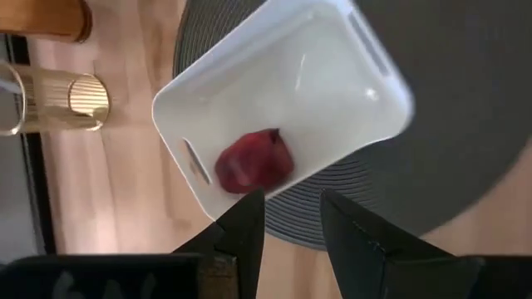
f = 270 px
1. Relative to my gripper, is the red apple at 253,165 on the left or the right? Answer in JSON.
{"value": "left"}
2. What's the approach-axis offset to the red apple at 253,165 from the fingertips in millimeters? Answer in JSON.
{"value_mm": 134}
